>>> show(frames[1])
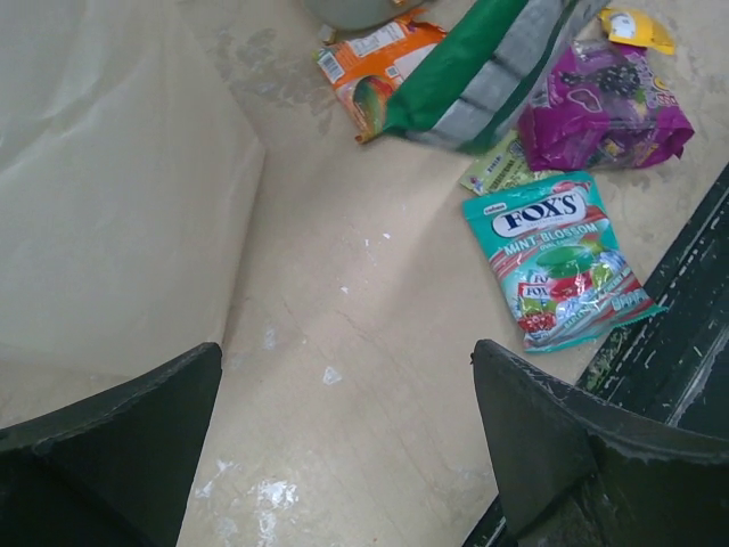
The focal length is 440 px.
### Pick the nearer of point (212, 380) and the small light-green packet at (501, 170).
point (212, 380)

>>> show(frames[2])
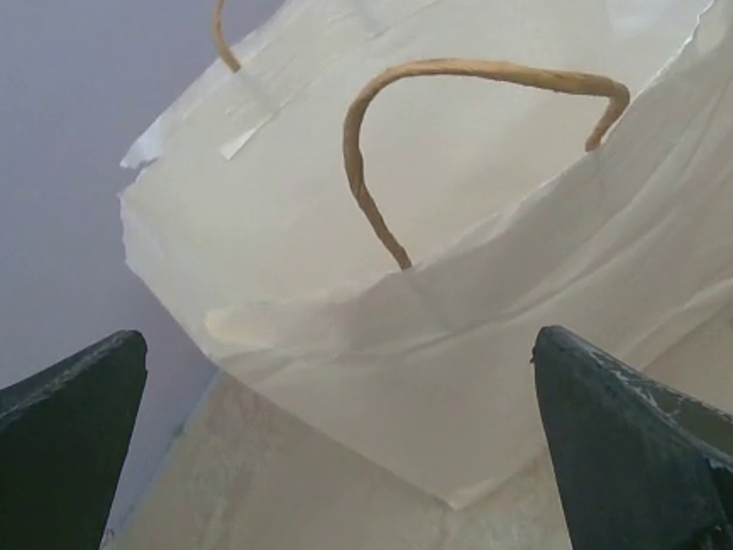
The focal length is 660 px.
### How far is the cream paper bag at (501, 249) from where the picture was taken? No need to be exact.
9 in

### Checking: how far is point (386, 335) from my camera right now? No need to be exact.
10 in

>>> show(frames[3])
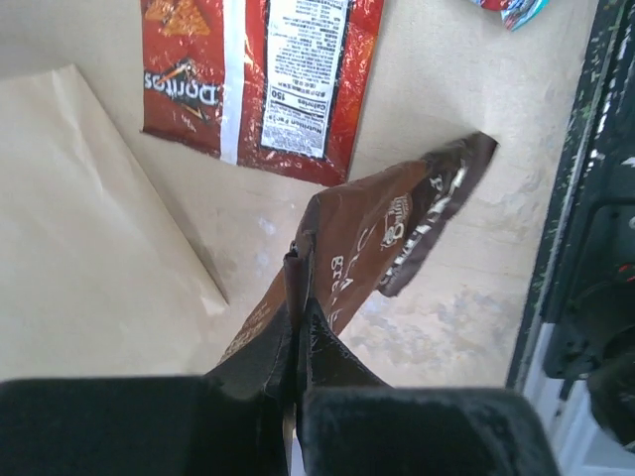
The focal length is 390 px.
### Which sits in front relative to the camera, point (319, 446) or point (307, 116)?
point (319, 446)

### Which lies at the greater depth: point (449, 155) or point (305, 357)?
point (449, 155)

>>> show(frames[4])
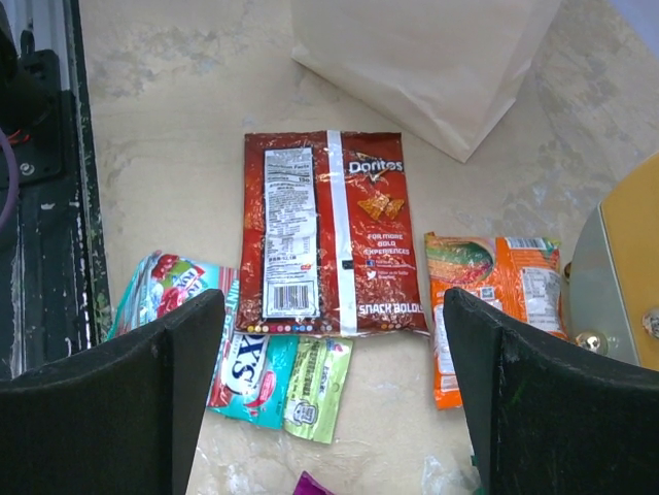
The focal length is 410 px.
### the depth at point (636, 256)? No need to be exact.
11 in

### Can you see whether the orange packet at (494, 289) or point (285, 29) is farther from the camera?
point (285, 29)

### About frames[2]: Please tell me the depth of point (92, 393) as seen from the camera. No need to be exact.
5 in

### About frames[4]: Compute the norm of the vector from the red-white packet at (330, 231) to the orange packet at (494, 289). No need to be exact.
6 in

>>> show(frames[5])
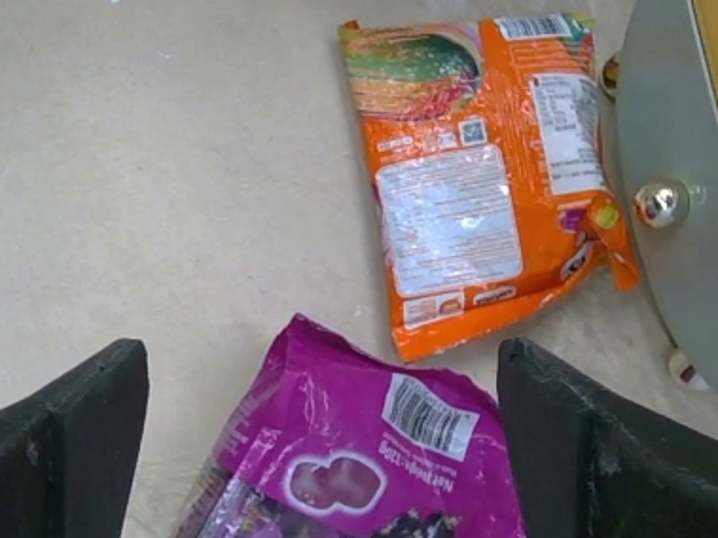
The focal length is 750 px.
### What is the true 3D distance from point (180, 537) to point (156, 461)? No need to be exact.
2 in

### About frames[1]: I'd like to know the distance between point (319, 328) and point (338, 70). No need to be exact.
11 in

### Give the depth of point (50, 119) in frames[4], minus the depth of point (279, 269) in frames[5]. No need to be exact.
5 in

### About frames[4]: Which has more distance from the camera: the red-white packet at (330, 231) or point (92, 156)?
point (92, 156)

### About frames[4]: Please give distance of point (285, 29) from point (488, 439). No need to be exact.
22 in

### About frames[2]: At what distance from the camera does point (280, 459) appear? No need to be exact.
22 in

